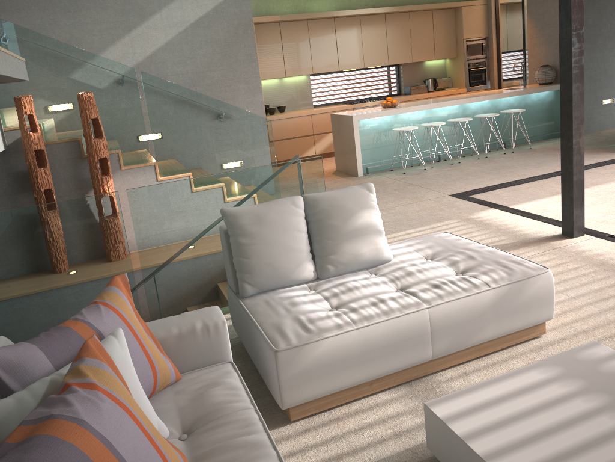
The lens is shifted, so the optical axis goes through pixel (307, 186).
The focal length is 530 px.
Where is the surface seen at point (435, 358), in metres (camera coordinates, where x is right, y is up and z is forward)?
(0.63, -0.85, 2.64)

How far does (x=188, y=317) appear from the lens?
2322 millimetres

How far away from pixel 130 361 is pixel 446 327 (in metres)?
1.53

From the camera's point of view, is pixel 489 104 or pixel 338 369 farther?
pixel 489 104

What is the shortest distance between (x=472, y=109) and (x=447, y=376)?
6.52 metres

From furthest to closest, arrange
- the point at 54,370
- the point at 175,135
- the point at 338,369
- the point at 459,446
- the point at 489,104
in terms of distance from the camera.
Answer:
the point at 489,104 → the point at 175,135 → the point at 338,369 → the point at 459,446 → the point at 54,370

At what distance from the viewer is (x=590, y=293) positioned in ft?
11.0

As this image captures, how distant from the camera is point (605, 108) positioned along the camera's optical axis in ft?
30.5

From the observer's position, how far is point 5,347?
63.2 inches

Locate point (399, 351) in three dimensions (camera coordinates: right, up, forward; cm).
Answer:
(44, -78, 253)

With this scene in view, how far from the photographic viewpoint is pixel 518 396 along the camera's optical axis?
206 cm

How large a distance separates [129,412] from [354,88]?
9.61 metres

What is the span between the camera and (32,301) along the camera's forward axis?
3.22m

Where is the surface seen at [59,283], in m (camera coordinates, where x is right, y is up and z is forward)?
(-1.52, -0.60, 3.26)

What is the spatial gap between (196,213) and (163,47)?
372 cm

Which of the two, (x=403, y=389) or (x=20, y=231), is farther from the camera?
(x=20, y=231)

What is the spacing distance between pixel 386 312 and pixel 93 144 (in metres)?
3.48

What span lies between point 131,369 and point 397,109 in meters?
6.57

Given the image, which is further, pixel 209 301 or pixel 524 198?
pixel 524 198

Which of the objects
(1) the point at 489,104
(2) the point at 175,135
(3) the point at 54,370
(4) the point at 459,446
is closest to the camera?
(3) the point at 54,370

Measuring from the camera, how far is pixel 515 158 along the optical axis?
307 inches

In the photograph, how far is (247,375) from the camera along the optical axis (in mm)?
2883

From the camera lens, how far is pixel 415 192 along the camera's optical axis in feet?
21.2
